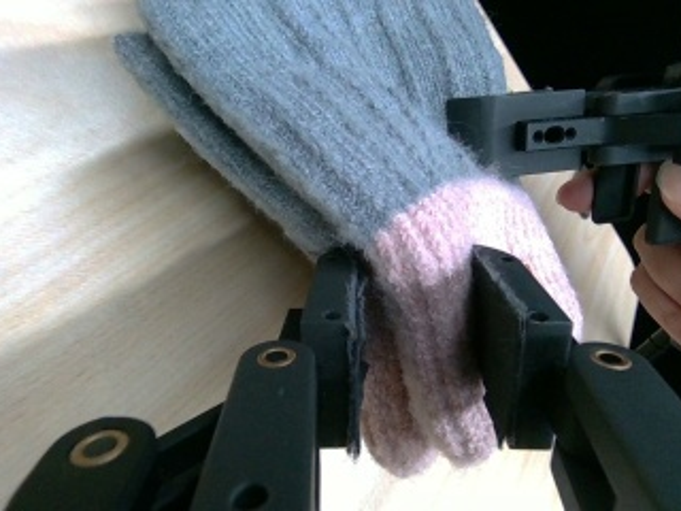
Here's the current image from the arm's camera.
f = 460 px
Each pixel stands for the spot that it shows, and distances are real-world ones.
Say how far the spot at pixel <64, 356> is from the spot at pixel <511, 113>. 126 mm.
How far apart are the spot at pixel <622, 139> and the spot at pixel <405, 137> in real space, point to point? 72 mm.
Judge whether the spot at pixel <511, 113> lies more than 300 mm away from the camera. No.
Need depth of the spot at pixel <405, 137> from the camera. 99 mm.
what is distance between the spot at pixel <439, 224> and the spot at pixel <15, 165> 93 mm.
Which object, the spot at pixel <15, 165> or the spot at pixel <622, 139>, has more distance to the camera? The spot at pixel <622, 139>.
Distance of the spot at pixel <154, 422> from the lens? 105 mm.
For this image, is the spot at pixel <439, 224> less than 40 mm away from the camera? No.
